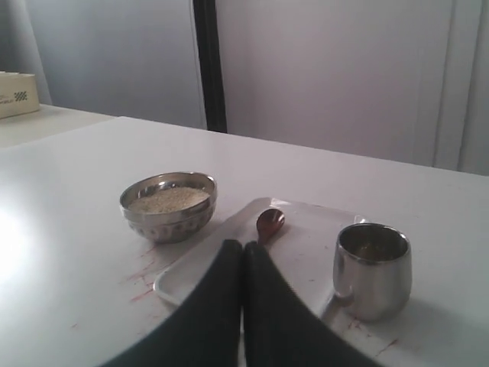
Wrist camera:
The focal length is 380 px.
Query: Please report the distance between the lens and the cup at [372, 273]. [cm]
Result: 36.5 cm
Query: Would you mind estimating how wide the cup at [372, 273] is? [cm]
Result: 7.6 cm
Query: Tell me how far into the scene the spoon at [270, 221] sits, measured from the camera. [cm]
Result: 55.5 cm
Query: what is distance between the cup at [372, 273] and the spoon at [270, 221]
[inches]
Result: 8.2 in
